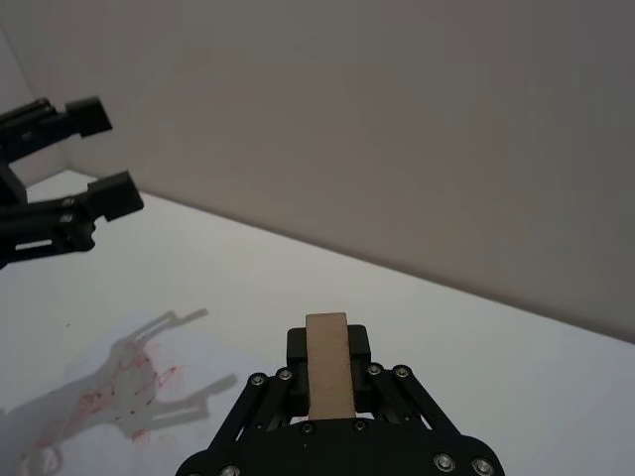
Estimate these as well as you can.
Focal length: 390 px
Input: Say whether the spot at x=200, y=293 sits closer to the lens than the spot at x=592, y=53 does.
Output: Nope.
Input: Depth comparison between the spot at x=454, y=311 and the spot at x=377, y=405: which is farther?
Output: The spot at x=454, y=311.
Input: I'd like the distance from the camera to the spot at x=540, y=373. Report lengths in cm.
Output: 29.1 cm.
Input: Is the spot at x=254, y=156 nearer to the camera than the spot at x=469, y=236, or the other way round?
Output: The spot at x=469, y=236.
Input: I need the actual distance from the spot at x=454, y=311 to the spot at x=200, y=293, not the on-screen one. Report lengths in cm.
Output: 24.1 cm.
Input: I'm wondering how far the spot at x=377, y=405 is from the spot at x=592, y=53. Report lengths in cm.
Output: 23.0 cm.
